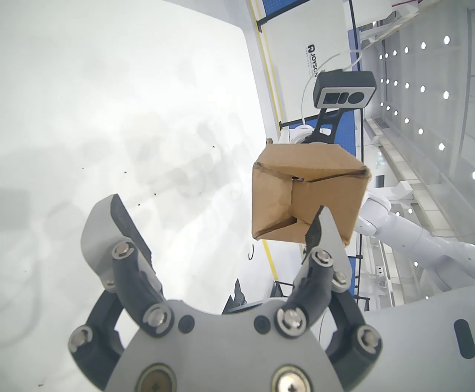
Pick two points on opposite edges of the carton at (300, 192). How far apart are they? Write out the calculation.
Actual size ≈ 8.7 cm
Edges: (252, 190), (364, 195)
Apparent size = √((364 - 252)² + (195 - 190)²) = 112 px
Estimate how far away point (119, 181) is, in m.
0.217
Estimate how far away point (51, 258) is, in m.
0.156
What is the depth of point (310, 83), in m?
2.368
